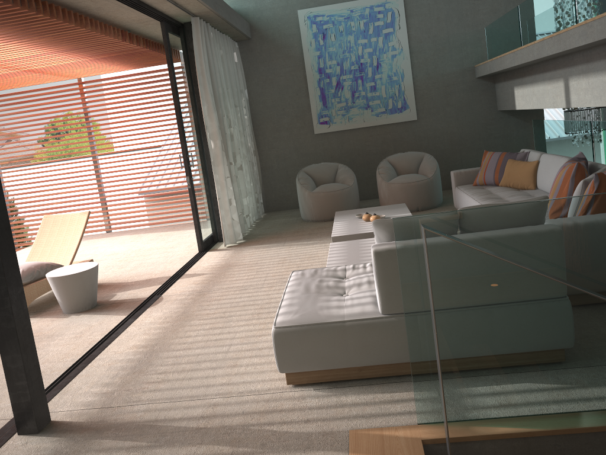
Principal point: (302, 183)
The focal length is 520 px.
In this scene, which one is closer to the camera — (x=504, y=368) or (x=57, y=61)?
(x=504, y=368)

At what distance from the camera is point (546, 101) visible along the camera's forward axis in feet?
20.9

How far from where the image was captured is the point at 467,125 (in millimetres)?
8634

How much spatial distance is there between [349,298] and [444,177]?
6.11 m

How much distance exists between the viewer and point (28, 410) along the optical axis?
9.23 ft

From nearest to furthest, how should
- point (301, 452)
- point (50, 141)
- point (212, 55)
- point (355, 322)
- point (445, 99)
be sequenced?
1. point (301, 452)
2. point (355, 322)
3. point (212, 55)
4. point (445, 99)
5. point (50, 141)

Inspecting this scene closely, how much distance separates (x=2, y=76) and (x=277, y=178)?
4.50m

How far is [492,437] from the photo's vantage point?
2280 mm

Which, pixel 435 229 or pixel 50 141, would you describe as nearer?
pixel 435 229

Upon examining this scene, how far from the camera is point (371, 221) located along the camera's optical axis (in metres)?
5.77

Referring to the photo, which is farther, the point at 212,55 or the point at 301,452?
the point at 212,55

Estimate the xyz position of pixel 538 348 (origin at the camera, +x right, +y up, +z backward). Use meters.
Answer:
(1.05, -0.73, -2.33)

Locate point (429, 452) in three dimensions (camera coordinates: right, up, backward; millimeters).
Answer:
(564, -1195, -2322)

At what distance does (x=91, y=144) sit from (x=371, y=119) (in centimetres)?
498

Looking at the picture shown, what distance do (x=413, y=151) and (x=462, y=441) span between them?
6.05 meters

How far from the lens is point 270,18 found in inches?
343

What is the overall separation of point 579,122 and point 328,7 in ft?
13.7

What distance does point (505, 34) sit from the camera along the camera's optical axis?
738cm

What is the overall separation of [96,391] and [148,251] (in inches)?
166

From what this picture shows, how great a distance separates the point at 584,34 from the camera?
451cm

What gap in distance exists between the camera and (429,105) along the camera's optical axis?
8.64 m

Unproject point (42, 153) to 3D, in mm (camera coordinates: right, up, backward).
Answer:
(-4702, 548, -9434)

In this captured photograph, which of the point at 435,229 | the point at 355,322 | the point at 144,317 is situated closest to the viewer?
the point at 435,229
